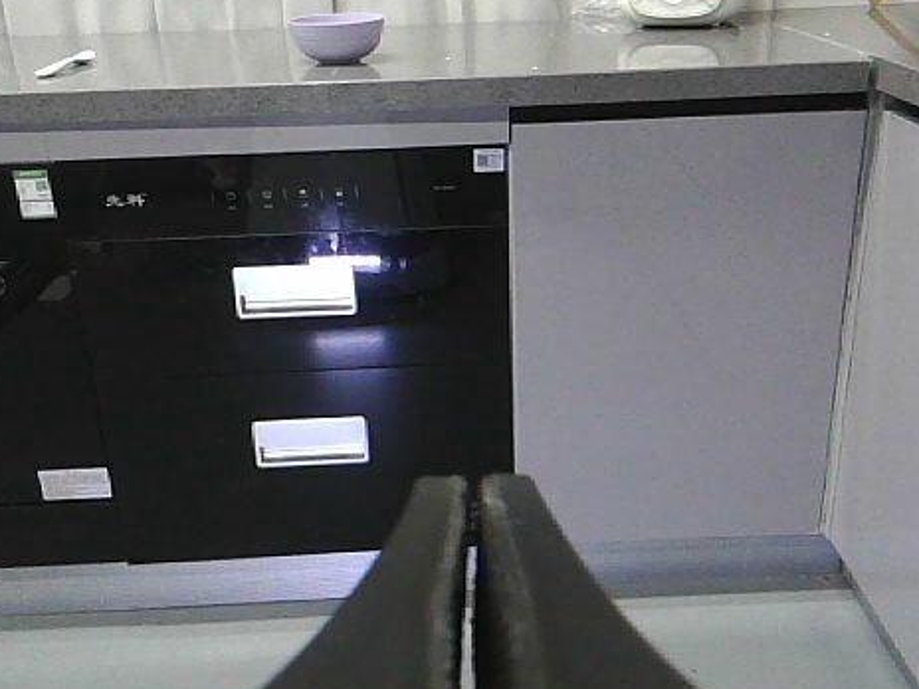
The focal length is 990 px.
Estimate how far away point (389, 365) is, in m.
1.390
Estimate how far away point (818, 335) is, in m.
1.378
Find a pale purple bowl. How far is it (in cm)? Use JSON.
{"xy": [347, 36], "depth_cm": 130.8}
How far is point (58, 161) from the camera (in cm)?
126.4
